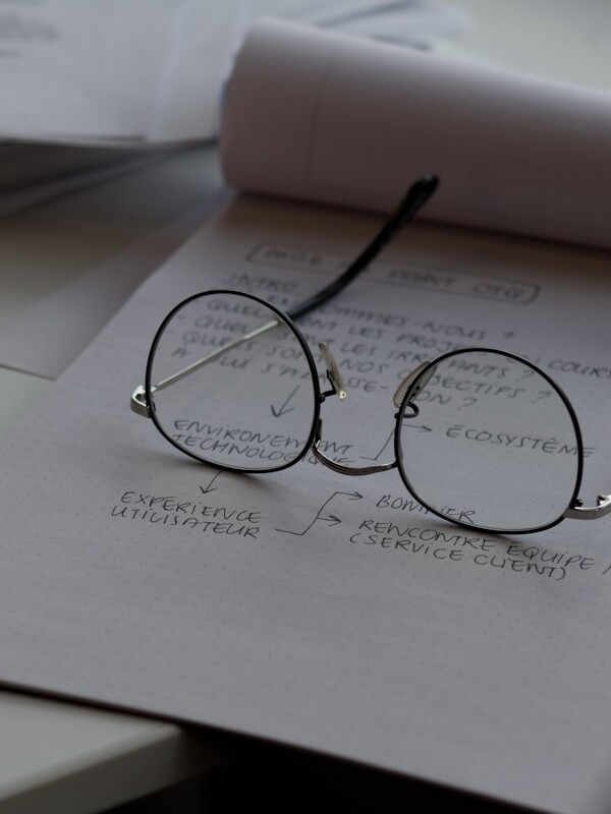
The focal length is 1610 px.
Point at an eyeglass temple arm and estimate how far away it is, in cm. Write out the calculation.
Pixel: (323, 294)
Endpoints: (140, 413), (436, 187)
Size in pixels = sqrt((436 - 140)^2 + (413 - 187)^2) = 372 px
Real size: about 11.4 cm
Distance from the camera = focal length * real size / size in pixels = 1610 * 11.4 / 372 = 49.3 cm
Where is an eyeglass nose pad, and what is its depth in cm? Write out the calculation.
Pixel: (333, 371)
Endpoints: (321, 342), (343, 399)
Size in pixels = sqrt((343 - 321)^2 + (399 - 342)^2) = 61 px
Real size: about 1.6 cm
Distance from the camera = focal length * real size / size in pixels = 1610 * 1.6 / 61 = 42.2 cm
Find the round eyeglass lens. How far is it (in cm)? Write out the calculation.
Pixel: (490, 444)
Endpoints: (417, 381), (567, 507)
Size in pixels = sqrt((567 - 417)^2 + (507 - 381)^2) = 196 px
Real size: about 5.0 cm
Distance from the camera = focal length * real size / size in pixels = 1610 * 5.0 / 196 = 41.1 cm
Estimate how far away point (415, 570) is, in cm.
37.5
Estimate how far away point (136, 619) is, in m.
0.36
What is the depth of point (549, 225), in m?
0.50
